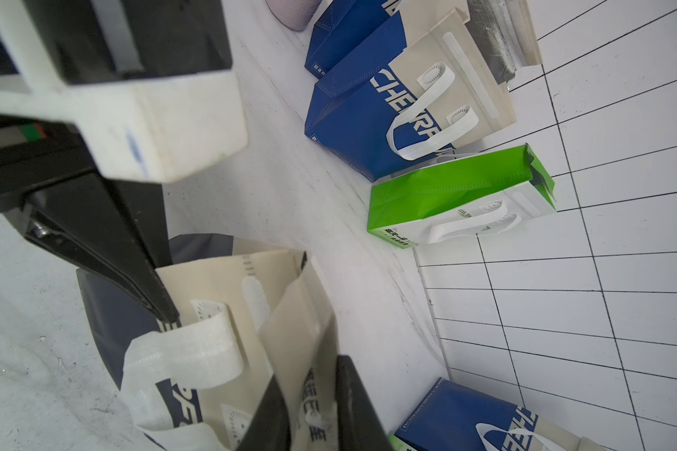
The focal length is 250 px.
> Could you estimate how far the white handle at pixel (185,352) is from the fingertips of the gripper? Give it in inches. Round it. Answer in JSON.
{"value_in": 3}
